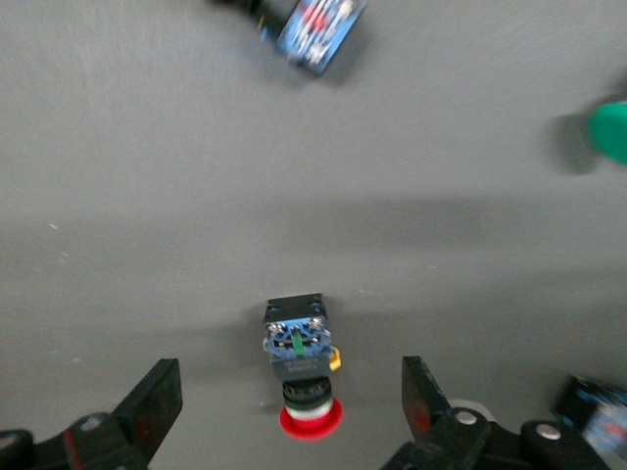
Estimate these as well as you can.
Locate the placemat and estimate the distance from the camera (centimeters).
This photo doesn't show any placemat.

